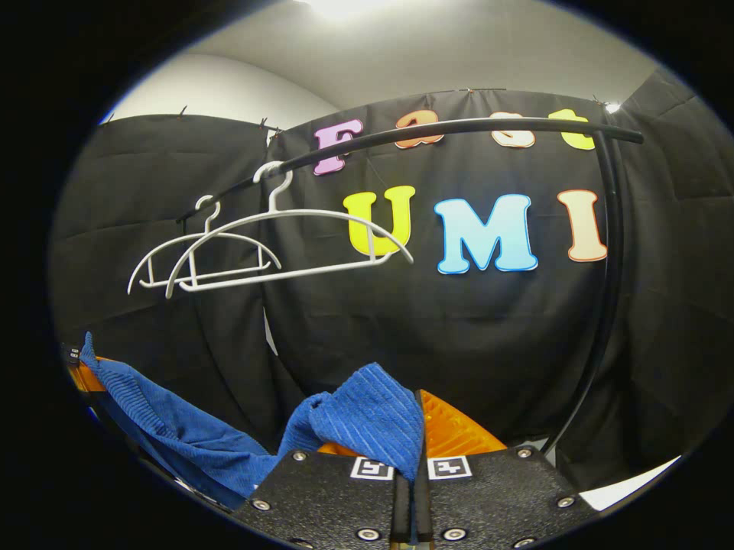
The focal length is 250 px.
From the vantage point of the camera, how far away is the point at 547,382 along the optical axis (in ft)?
2.191

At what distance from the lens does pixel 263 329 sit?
1.184 m

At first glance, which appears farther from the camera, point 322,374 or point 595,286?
point 322,374

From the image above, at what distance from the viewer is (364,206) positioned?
100.1cm

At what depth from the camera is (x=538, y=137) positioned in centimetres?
62.7

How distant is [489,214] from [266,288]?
1096 mm

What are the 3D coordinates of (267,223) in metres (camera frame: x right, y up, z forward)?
(-0.537, 0.305, 1.201)

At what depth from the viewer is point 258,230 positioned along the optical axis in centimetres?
123.6

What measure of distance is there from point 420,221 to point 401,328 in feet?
1.511

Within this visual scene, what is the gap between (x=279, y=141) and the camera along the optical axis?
120.6 centimetres

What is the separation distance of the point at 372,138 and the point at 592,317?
36.37 inches

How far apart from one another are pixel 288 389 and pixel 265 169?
122.1cm

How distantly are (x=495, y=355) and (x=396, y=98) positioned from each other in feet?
4.446

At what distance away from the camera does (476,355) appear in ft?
2.490

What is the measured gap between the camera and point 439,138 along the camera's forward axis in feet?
2.676

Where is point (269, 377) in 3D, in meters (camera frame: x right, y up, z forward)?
(-0.545, -0.605, 1.134)

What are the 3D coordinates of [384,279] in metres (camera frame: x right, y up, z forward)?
(0.064, -0.018, 0.922)

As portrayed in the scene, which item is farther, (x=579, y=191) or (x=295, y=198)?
(x=295, y=198)

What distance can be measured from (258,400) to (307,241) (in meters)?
0.953

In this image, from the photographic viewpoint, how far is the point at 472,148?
763 millimetres

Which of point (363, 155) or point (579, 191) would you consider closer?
point (579, 191)
